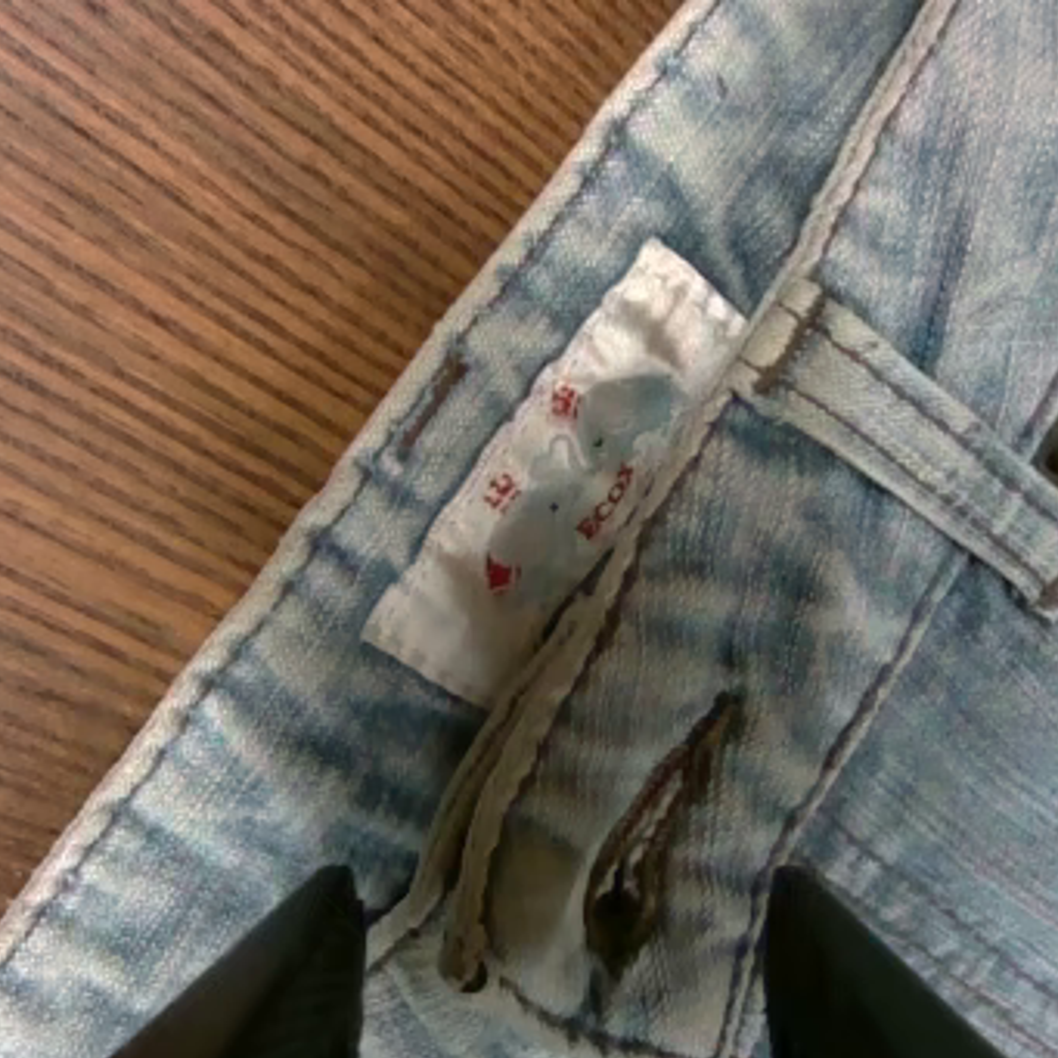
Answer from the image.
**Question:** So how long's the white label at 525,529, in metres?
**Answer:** close to 0.05 metres

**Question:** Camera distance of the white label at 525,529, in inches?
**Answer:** The depth is 5 inches.

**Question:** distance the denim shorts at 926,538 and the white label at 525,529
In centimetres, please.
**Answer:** Straight line: 5 centimetres.

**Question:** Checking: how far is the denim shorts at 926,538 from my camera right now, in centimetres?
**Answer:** Maybe 13 centimetres.

